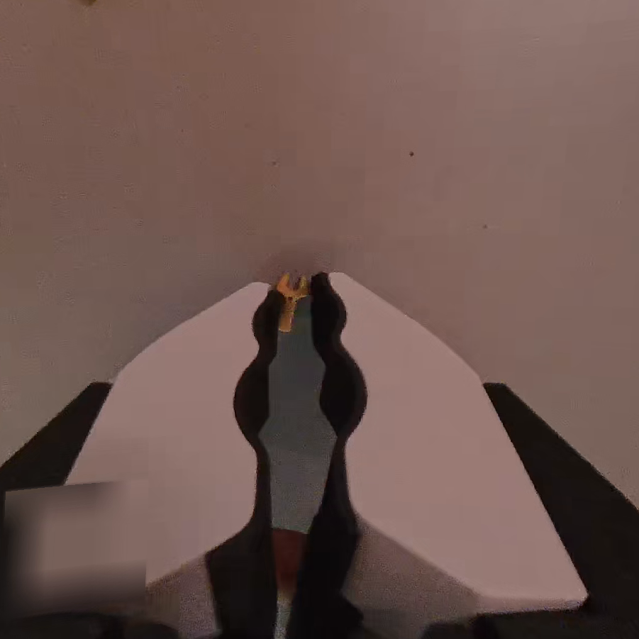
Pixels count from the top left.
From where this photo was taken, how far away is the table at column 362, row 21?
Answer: 13.5 cm
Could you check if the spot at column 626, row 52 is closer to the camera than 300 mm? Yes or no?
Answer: yes
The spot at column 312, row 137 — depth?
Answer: 14.0 cm
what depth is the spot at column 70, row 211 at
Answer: 14.1 cm
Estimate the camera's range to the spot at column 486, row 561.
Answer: 6.7 cm
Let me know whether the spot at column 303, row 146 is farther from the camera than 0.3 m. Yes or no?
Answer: no
